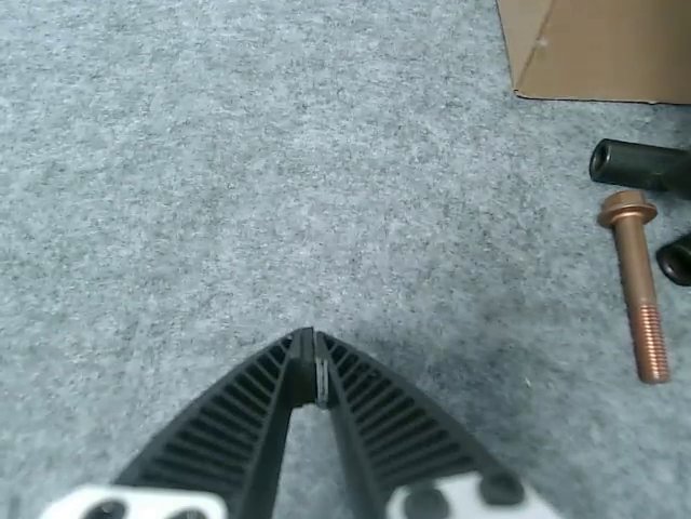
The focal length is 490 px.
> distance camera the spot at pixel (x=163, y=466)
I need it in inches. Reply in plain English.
The range from the camera to the spot at pixel (x=163, y=466) is 3.3 inches.
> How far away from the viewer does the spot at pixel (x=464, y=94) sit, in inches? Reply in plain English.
From the viewpoint of this photo, the spot at pixel (x=464, y=94) is 9.5 inches away.
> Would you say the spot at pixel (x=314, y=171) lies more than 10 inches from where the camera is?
No.
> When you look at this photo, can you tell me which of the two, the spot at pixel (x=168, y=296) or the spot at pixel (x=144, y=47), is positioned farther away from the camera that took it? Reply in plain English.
Of the spot at pixel (x=168, y=296) and the spot at pixel (x=144, y=47), the more distant from the viewpoint is the spot at pixel (x=144, y=47).
